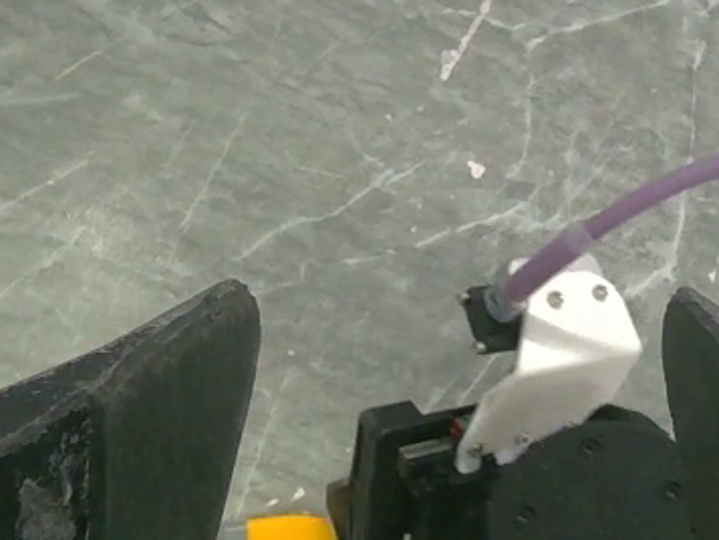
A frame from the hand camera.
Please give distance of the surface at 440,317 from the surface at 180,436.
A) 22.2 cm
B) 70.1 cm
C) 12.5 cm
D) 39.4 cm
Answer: D) 39.4 cm
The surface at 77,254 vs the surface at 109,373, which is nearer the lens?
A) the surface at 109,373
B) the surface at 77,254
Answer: A) the surface at 109,373
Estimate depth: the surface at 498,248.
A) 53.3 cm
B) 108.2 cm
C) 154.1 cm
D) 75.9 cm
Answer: A) 53.3 cm
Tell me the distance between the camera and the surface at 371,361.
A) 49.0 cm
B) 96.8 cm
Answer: A) 49.0 cm
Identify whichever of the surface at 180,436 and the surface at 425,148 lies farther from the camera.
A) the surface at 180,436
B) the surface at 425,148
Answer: B) the surface at 425,148
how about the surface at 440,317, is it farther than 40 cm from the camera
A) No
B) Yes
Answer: B) Yes
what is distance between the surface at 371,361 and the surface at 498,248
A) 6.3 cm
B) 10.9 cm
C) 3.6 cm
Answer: B) 10.9 cm
